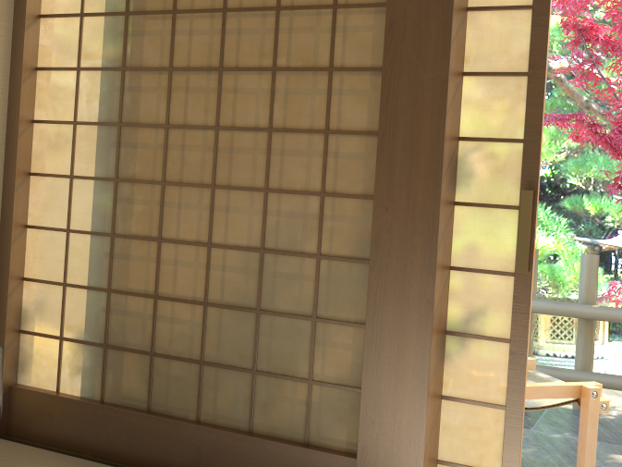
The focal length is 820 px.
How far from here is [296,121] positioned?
10.9ft

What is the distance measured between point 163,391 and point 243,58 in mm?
1476

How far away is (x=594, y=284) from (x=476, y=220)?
263 centimetres

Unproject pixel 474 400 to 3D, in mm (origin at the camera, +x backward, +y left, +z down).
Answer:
(-3143, -622, 634)

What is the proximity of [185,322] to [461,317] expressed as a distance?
46.8 inches

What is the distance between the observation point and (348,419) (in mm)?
3247

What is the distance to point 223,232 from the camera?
11.4ft

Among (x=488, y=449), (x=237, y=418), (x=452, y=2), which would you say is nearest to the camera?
(x=452, y=2)

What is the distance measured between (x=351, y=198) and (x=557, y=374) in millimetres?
2852

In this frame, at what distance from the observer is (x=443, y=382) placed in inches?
126

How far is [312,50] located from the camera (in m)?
3.27

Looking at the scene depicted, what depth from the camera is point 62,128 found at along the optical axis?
3820 mm

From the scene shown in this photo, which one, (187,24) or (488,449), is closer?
(488,449)

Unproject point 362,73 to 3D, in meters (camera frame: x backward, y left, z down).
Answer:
(-3.18, -0.20, -0.63)

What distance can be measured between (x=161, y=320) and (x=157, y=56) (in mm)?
1156

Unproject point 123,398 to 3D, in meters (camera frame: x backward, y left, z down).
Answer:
(-3.70, 0.83, 0.73)

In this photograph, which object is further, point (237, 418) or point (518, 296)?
point (237, 418)

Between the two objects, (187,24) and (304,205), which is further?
(187,24)

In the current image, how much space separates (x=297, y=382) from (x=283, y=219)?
66 centimetres

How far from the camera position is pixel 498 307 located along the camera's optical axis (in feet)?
10.2

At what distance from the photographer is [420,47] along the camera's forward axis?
299 centimetres

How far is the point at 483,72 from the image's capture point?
3.09 metres

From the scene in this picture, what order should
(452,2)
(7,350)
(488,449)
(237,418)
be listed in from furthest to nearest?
(7,350), (237,418), (488,449), (452,2)
